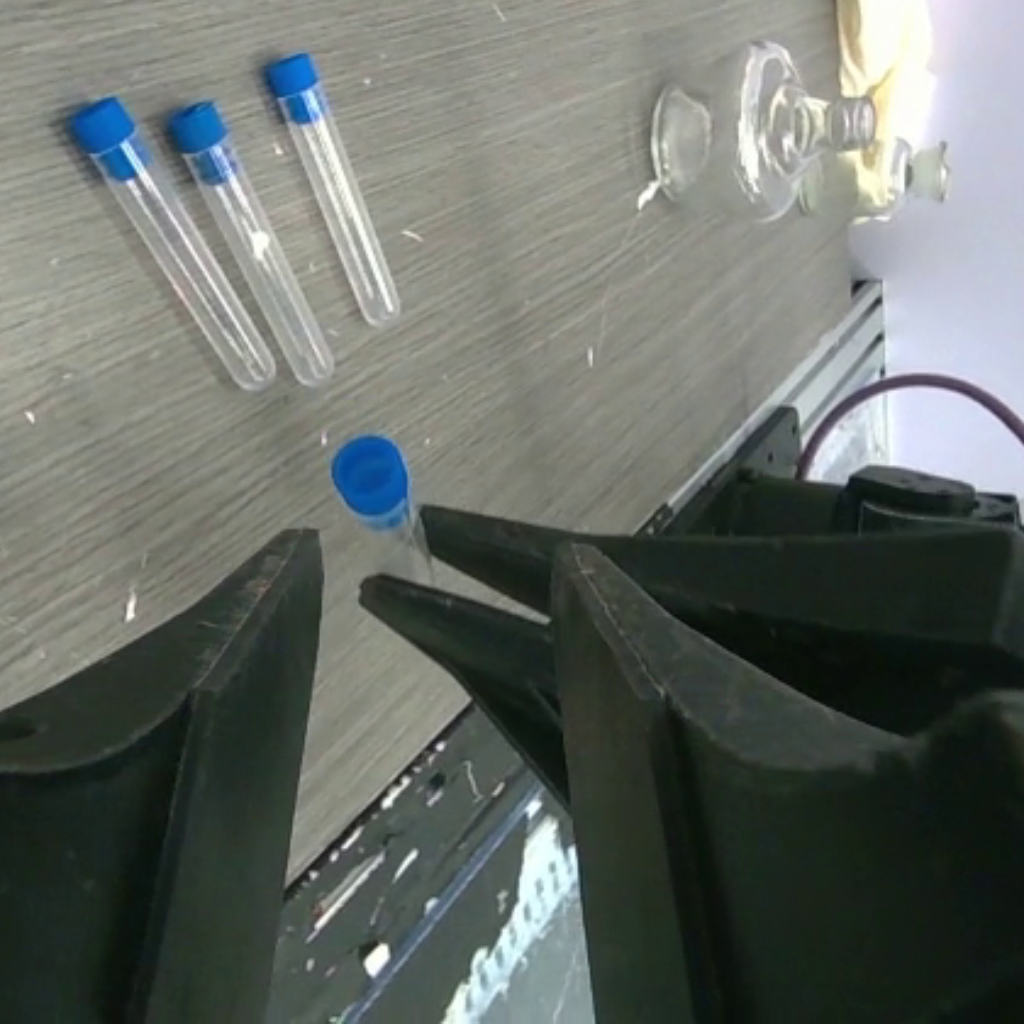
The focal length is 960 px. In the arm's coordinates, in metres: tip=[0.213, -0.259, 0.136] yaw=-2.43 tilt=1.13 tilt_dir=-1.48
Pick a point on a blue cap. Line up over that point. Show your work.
Blue cap: pixel (366, 464)
Spot straight below the gripper: (35, 493)
Gap right in the image ≈ 0.009 m
Gap up in the image ≈ 0.012 m
Image right, in the arm's axes = (cos(yaw), sin(yaw)) = (cos(-2.43), sin(-2.43)) = (-0.757, -0.653)
Image up, in the arm's axes = (-sin(yaw), cos(yaw)) = (0.653, -0.757)
Move = gap right × image right + gap up × image up = 0.009 × (-0.757, -0.653) + 0.012 × (0.653, -0.757) = (0.001, -0.015) m
Goal = tip + move = (0.213, -0.259) + (0.001, -0.015) = (0.214, -0.274) m
Length of the move = √(0.001² + (-0.015)²) = 0.015 m
Lined up already (within 0.02 m)? 0.015 < 0.02, so yes
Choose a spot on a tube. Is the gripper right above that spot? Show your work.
Tube: pixel (198, 132)
Spot straight below the gripper: (35, 493)
Gap right in the image ≈ 0.036 m
Gap up in the image ≈ 0.089 m
Image right, in the arm's axes = (cos(yaw), sin(yaw)) = (cos(-2.43), sin(-2.43)) = (-0.757, -0.653)
Image up, in the arm's axes = (-sin(yaw), cos(yaw)) = (0.653, -0.757)
Move = gap right × image right + gap up × image up = 0.036 × (-0.757, -0.653) + 0.089 × (0.653, -0.757) = (0.031, -0.091) m
Goal = tip + move = (0.213, -0.259) + (0.031, -0.091) = (0.244, -0.350) m
Length of the move = √(0.031² + (-0.091)²) = 0.096 m
Lined up (within 0.02 m)? 0.096 ≥ 0.02, so no
